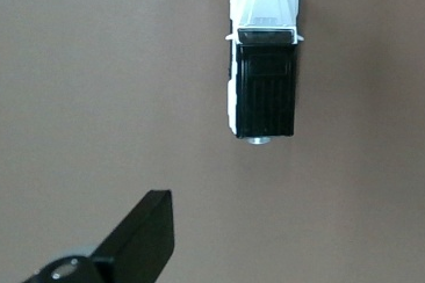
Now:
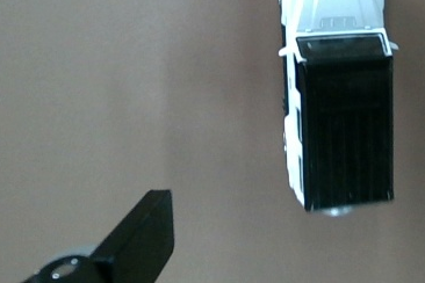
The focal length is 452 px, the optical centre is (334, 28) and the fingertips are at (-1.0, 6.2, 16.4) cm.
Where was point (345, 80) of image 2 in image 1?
[266, 57]
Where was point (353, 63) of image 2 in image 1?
[272, 47]
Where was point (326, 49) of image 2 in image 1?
[256, 37]
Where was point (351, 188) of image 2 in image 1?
[266, 125]
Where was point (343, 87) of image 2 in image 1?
[264, 62]
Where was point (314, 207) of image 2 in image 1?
[242, 135]
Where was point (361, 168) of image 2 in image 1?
[273, 113]
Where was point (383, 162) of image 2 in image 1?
[287, 111]
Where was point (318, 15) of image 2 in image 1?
[253, 15]
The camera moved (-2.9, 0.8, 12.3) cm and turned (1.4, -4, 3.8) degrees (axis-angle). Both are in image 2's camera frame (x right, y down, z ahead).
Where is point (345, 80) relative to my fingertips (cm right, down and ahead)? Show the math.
Match in image 1: (266, 57)
Lens distortion: small
Without the rotation = (266, 57) rotated by (-1.4, 4, -3.8) degrees = (300, 71)
Parallax in x = 300 - 345 = -45 px
Pixels from centre = 300 - 334 = -34 px
Depth = (focal length * move right - pixels from centre * move ahead) / parallax = (452 * (-2.9) - (-34) * 12.3) / (-45) = (-1310.8 - (-418.2)) / (-45) = -892.6 / (-45) = 19.8 cm
Right of the camera = (x - centre x) * depth / focal length = (345 - 334) * 19.8 / 452 = 0.5 cm
Down from the camera = (y - centre y) * depth / focal length = (80 - 28) * 19.8 / 452 = 2.3 cm
Offset = (right, down, depth) - fingertips = (0.5, 2.3, 19.8) - (-1.0, 6.2, 16.4) = (1.5, -3.9, 3.4) cm
Between the fingers? no
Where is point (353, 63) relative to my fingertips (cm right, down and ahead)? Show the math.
Match in image 1: (272, 47)
Lens distortion: small
Without the rotation = (272, 47) rotated by (-1.4, 4, -3.8) degrees = (306, 61)
Parallax in x = 306 - 353 = -47 px
Pixels from centre = 306 - 334 = -28 px
Depth = (focal length * move right - pixels from centre * move ahead) / parallax = (452 * (-2.9) - (-28) * 12.3) / (-47) = (-1310.8 - (-344.4)) / (-47) = -966.4 / (-47) = 20.6 cm
Right of the camera = (x - centre x) * depth / focal length = (353 - 334) * 20.6 / 452 = 0.9 cm
Down from the camera = (y - centre y) * depth / focal length = (63 - 28) * 20.6 / 452 = 1.6 cm
Offset = (right, down, depth) - fingertips = (0.9, 1.6, 20.6) - (-1.0, 6.2, 16.4) = (1.9, -4.6, 4.2) cm
Between the fingers? no
